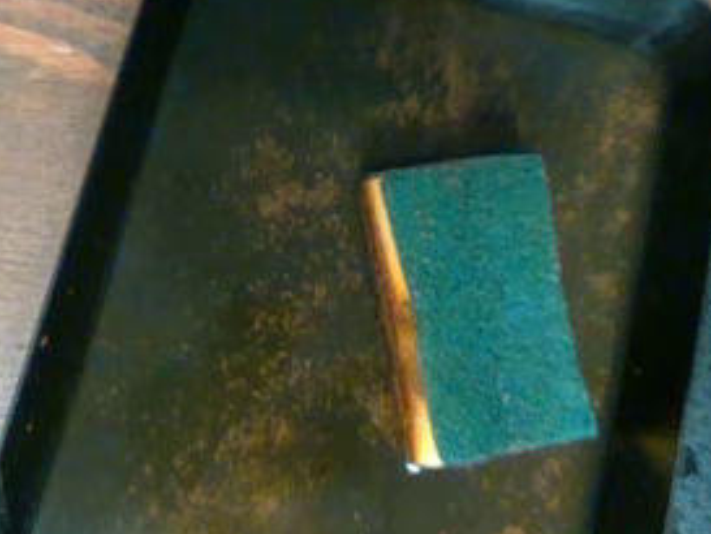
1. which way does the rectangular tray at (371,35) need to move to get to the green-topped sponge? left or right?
Right.
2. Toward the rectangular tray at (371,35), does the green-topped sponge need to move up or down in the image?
Up.
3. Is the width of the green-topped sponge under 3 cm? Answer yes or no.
No.
